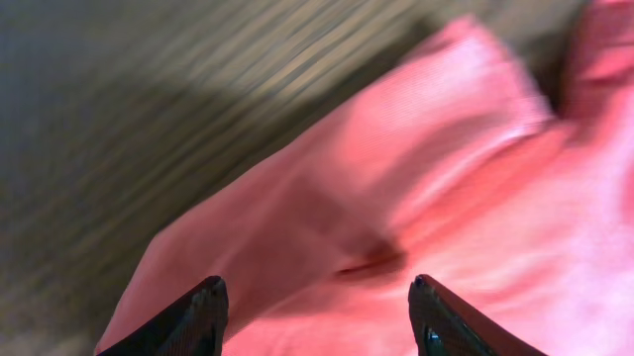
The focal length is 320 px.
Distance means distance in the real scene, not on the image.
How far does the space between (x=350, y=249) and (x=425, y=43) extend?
0.296 feet

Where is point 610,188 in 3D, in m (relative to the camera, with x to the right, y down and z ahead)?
(0.129, 0.004, 0.141)

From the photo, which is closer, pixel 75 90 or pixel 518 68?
pixel 75 90

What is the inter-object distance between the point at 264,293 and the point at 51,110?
0.102 meters

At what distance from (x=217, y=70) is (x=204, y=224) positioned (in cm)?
5.9

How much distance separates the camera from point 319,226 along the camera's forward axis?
12.2 centimetres

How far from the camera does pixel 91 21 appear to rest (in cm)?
11.7

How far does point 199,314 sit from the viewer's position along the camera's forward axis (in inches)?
2.91

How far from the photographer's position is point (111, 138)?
117 mm

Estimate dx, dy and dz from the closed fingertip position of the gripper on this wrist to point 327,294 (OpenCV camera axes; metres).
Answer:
(0.004, 0.011, 0.028)

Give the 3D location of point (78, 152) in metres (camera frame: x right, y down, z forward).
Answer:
(-0.087, -0.009, 0.116)

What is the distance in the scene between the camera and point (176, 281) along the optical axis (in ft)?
0.379

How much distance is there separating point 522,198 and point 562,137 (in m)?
0.033

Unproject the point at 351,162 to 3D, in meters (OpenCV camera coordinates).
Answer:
(0.012, -0.006, 0.123)

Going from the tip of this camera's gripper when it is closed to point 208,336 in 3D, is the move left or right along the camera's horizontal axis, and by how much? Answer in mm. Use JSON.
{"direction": "left", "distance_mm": 27}

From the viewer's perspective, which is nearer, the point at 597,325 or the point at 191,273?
the point at 191,273

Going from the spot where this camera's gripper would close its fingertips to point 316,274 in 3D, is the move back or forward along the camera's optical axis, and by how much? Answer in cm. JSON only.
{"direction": "forward", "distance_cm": 2.7}

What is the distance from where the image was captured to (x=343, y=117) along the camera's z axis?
0.406ft

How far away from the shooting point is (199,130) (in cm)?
12.2

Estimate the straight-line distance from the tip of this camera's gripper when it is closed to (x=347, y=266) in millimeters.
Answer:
31

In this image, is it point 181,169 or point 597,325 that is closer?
point 181,169

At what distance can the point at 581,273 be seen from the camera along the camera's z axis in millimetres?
141

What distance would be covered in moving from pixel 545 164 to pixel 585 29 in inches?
2.71

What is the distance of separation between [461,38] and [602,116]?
73 millimetres

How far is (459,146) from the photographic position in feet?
0.409
